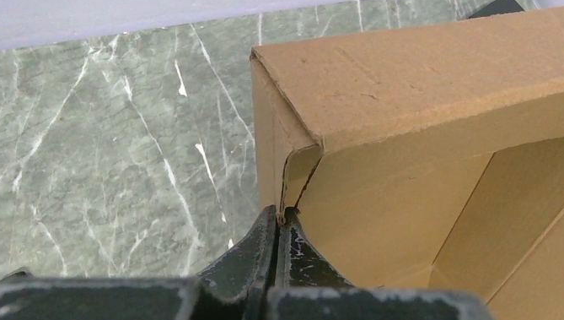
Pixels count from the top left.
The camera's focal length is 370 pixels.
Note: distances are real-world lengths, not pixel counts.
Between the spot at (62, 166) and the spot at (83, 317), the distance is forty centimetres.
The depth of the spot at (200, 214) is thirty-nine centimetres.
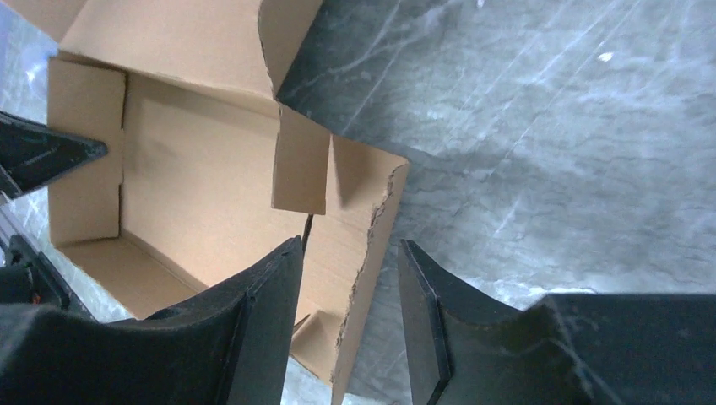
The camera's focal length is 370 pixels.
Between the spot at (245, 89) and the spot at (512, 294), the distance is nineteen centimetres.
The depth of the spot at (463, 46) is twenty-two centimetres.
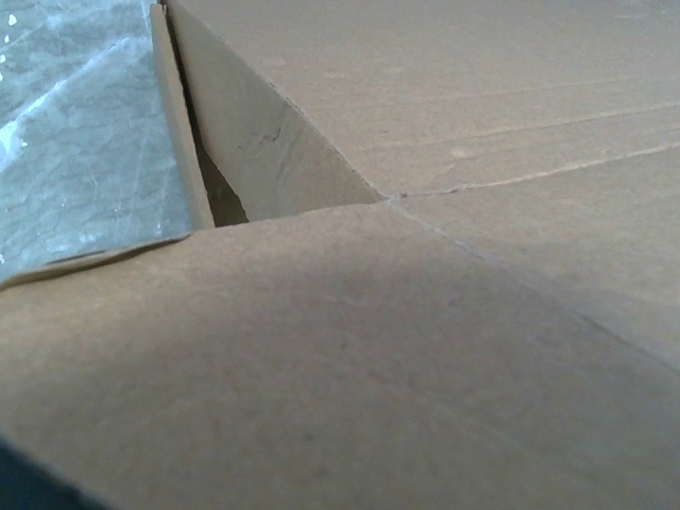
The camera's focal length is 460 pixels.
Between the spot at (41, 36) and the spot at (71, 215), the distance is nine centimetres.
The depth of the spot at (30, 147) is twenty-two centimetres.
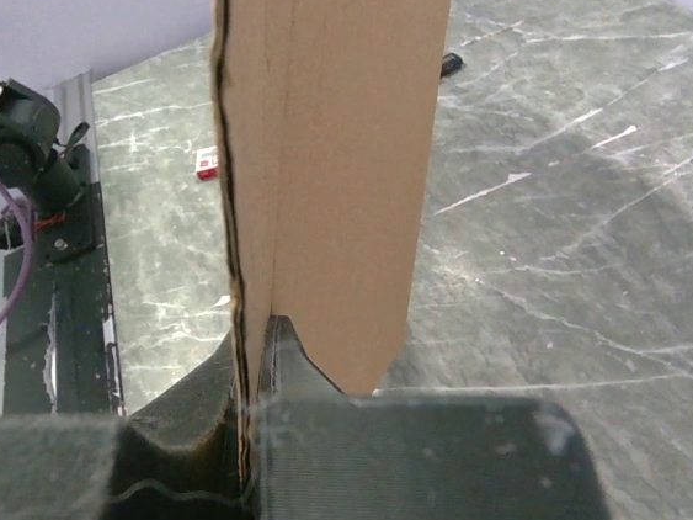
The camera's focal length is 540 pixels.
Between the spot at (26, 166) and the spot at (227, 323), the distance is twenty-eight centimetres.
The depth of the spot at (26, 166) is fifty-four centimetres.
